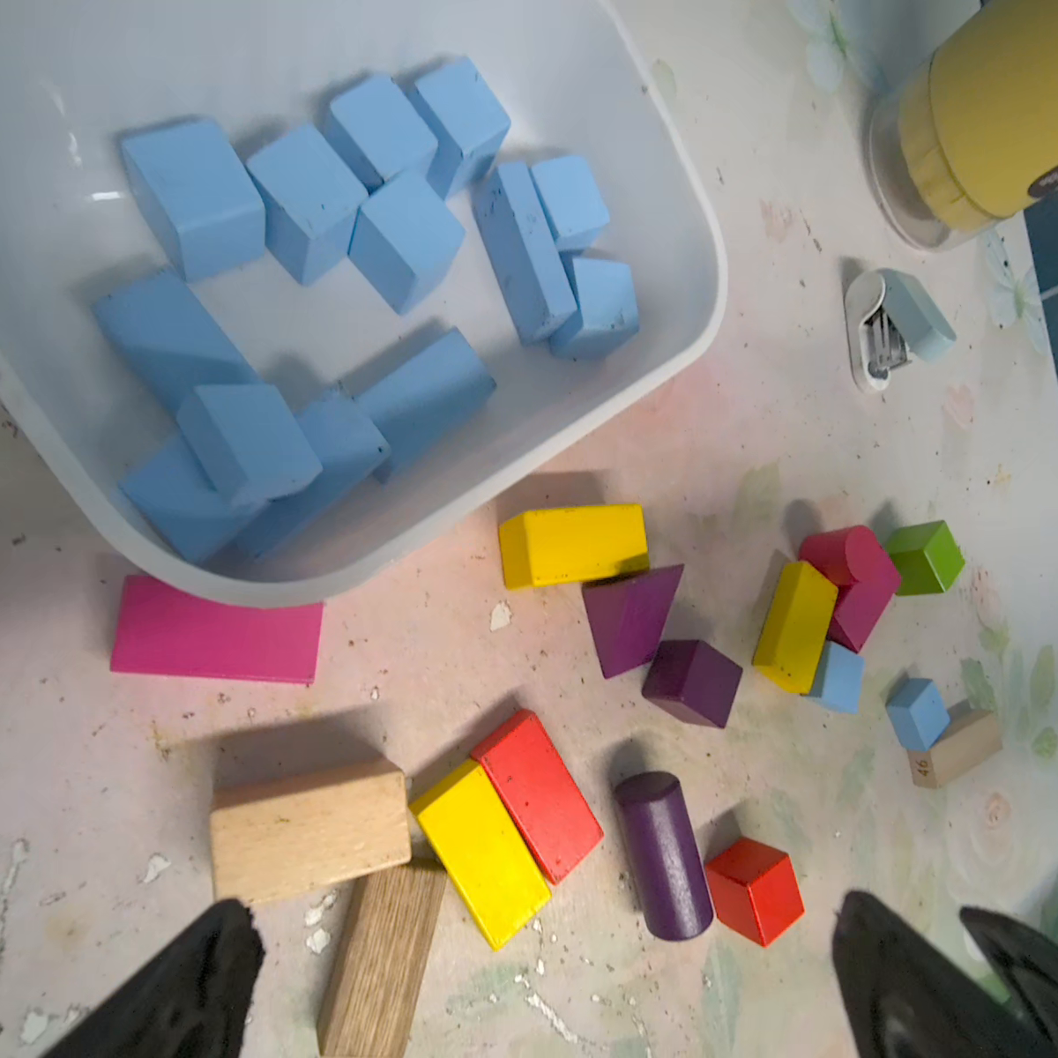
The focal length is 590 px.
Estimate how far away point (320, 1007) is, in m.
0.209
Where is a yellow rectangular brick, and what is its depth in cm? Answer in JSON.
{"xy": [464, 817], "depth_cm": 22.5}
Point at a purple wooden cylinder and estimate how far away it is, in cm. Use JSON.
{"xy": [663, 850], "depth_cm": 24.8}
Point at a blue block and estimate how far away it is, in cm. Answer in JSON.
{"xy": [199, 200], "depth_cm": 18.8}
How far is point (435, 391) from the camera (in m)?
0.235
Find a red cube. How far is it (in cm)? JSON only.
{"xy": [751, 872], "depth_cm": 27.3}
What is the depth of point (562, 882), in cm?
25.5
